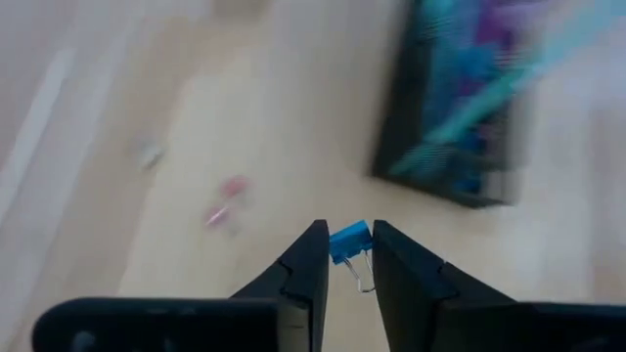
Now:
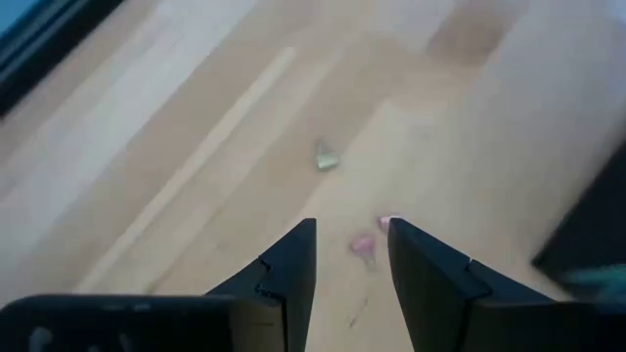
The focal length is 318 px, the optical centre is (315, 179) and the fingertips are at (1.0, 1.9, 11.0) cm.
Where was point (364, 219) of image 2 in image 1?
[209, 193]
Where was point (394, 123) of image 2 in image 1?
[205, 96]
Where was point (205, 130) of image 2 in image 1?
out of view
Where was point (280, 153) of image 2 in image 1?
[96, 164]
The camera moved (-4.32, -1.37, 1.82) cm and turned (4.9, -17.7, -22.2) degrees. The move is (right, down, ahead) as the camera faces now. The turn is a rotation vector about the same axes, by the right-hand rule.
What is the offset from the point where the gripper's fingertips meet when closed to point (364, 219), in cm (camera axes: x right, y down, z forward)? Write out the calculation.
Match in image 1: (209, 193)
Lens distortion: small
Without the rotation = (209, 193) rotated by (-4.9, 17.7, 22.2) degrees = (306, 198)
Disparity in x = 306 - 364 = -58 px
Pixels from centre = 306 - 315 = -9 px
Depth = (focal length · move right - pixels from centre · move ahead) / disparity = (318 · (-4.32) - (-9) · 1.82) / (-58) = (-1373.76 - (-16.38)) / (-58) = -1357.38 / (-58) = 23.4 cm
Right of the camera = (x - centre x) · depth / focal length = (364 - 315) · 23.4 / 318 = 3.6 cm
Down from the camera = (y - centre y) · depth / focal length = (219 - 179) · 23.4 / 318 = 2.9 cm
Offset = (right, down, depth) - fingertips = (3.6, 2.9, 23.4) - (1.0, 1.9, 11.0) = (2.6, 1.0, 12.4) cm
Would closing now pinch that exact spot? no
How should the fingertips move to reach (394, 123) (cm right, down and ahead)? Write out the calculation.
Match in image 1: (205, 96)
Lens distortion: small
Without the rotation = (205, 96) rotated by (-4.9, 17.7, 22.2) degrees = (338, 112)
Disparity in x = 338 - 394 = -56 px
Pixels from centre = 338 - 315 = 23 px
Depth = (focal length · move right - pixels from centre · move ahead) / disparity = (318 · (-4.32) - 23 · 1.82) / (-56) = (-1373.76 - 41.86) / (-56) = -1415.62 / (-56) = 25.3 cm
Right of the camera = (x - centre x) · depth / focal length = (394 - 315) · 25.3 / 318 = 6.3 cm
Down from the camera = (y - centre y) · depth / focal length = (123 - 179) · 25.3 / 318 = -4.5 cm
Offset = (right, down, depth) - fingertips = (6.3, -4.5, 25.3) - (1.0, 1.9, 11.0) = (5.3, -6.4, 14.3) cm
Would closing now pinch that exact spot? no
